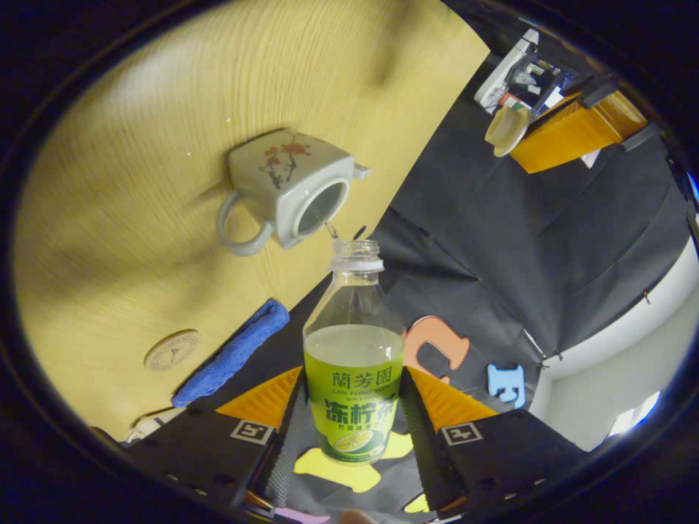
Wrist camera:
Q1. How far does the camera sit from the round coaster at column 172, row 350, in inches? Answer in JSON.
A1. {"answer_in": 9.0}

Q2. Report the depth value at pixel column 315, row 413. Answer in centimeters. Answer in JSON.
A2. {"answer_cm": 12.5}

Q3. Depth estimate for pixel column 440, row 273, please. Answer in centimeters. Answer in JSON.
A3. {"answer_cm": 94.1}

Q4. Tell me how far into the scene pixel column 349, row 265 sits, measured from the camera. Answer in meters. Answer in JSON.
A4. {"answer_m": 0.130}

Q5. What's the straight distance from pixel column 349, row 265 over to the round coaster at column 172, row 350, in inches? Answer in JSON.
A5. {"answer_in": 11.7}

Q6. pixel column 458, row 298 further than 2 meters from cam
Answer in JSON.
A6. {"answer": false}

